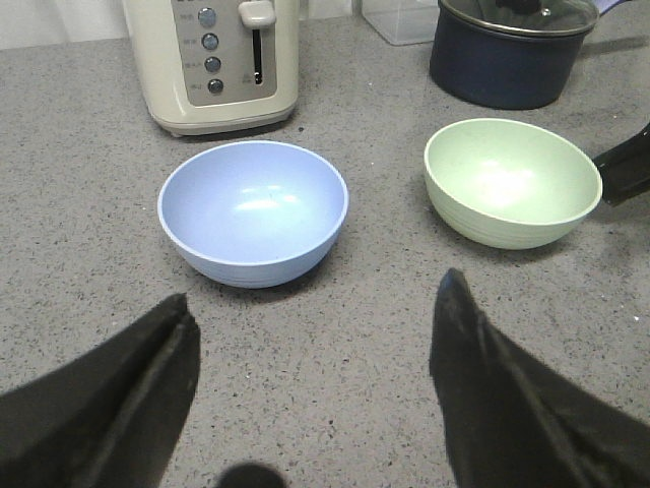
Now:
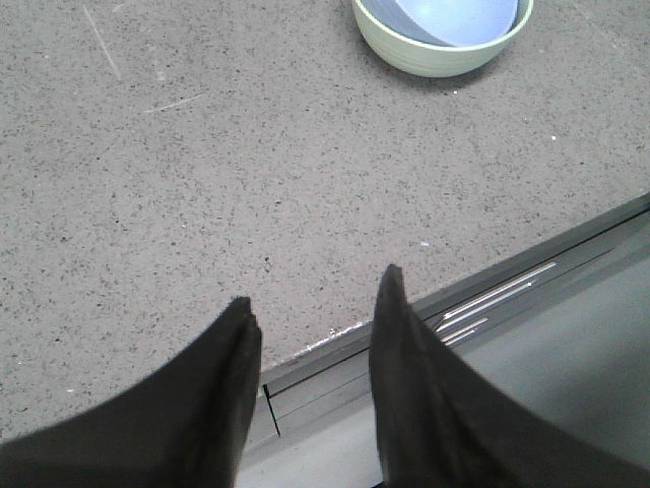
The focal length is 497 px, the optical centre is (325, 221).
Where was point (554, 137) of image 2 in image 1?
[636, 318]
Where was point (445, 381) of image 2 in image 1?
on the gripper
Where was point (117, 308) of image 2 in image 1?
hidden
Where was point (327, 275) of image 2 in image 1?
[397, 447]
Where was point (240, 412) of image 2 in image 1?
on the gripper
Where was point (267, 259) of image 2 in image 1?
[331, 423]
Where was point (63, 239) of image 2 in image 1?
hidden
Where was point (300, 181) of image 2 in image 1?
[369, 340]
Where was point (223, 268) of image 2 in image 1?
[284, 428]
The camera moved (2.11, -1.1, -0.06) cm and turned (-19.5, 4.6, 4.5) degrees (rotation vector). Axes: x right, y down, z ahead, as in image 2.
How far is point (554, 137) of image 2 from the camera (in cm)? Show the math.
Match in image 1: (636, 318)
Lens distortion: small
Corrected for the turn = (636, 318) rotated by (19.5, -4.6, -4.5) degrees = (583, 124)
Shift in x = 583 - 554 = 29 px
Pixels from centre = 583 - 325 = 258 px
Depth = (focal length × move right - pixels from centre × move ahead) / shift = (497 × 2.11 - 258 × (-0.06)) / 29 = (1048.67 - (-15.48)) / 29 = 1064.15 / 29 = 36.7 cm
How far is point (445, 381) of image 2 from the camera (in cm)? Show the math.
Match in image 1: it moves with the camera, so can't triangulate
Depth by eye ≈ 8.2 cm
